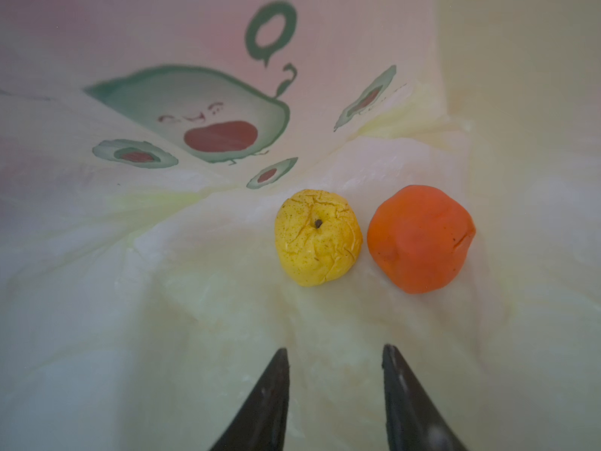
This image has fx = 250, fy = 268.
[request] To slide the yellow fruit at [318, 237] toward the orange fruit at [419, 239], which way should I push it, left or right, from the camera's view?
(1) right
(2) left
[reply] (1) right
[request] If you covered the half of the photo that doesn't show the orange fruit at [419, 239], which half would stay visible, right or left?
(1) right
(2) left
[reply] (1) right
